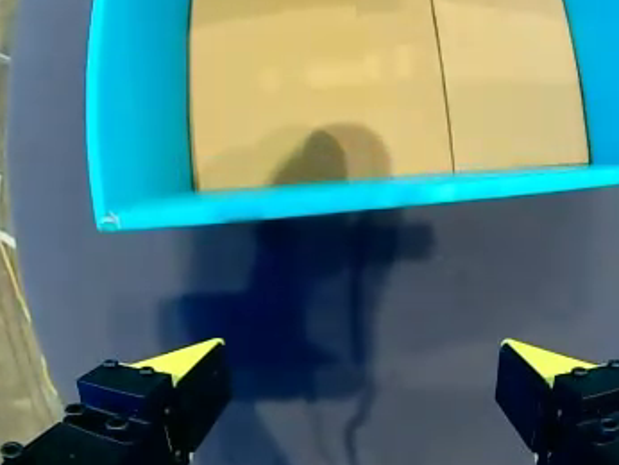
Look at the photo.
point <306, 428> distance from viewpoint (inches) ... 13.1
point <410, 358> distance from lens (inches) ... 12.4
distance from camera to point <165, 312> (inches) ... 12.6
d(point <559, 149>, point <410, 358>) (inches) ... 9.2
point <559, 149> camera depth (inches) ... 11.0
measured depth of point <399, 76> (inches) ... 11.0
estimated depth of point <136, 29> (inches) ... 7.6
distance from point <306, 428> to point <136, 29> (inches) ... 14.0
